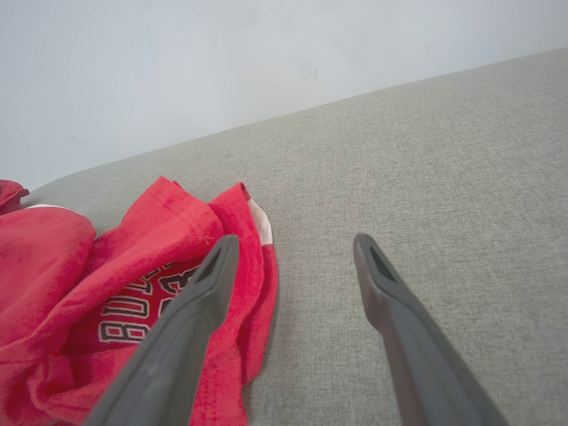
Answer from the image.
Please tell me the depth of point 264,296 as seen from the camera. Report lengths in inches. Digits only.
6
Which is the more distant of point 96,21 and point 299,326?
point 96,21
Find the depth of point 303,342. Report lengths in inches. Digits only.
5
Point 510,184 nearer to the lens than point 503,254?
No.
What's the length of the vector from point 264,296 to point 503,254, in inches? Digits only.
5
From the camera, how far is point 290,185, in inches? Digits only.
9
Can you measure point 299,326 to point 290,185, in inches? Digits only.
4
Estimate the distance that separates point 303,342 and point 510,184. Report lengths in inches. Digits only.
5
